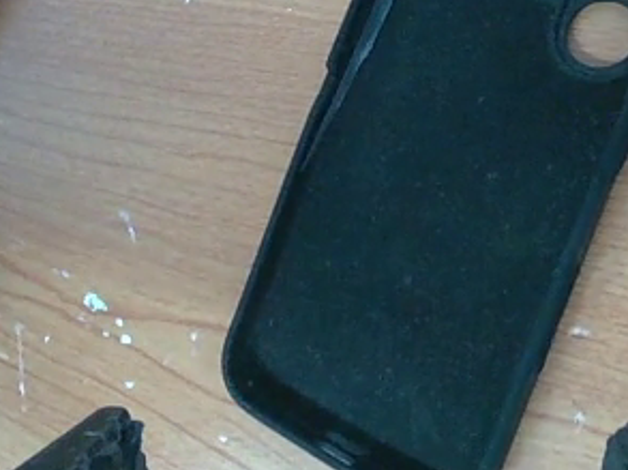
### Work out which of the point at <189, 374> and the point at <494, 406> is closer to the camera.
The point at <494, 406> is the nearer one.

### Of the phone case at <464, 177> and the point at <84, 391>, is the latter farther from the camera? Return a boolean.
true

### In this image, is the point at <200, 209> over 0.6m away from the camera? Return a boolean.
false

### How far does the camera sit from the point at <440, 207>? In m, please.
Its depth is about 0.201m.

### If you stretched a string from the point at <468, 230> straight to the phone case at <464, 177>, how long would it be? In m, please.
The distance is about 0.013m.

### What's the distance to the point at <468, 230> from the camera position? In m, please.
0.198m.

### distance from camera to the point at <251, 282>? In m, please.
About 0.217m.

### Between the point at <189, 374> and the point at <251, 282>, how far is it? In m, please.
The distance is about 0.039m.

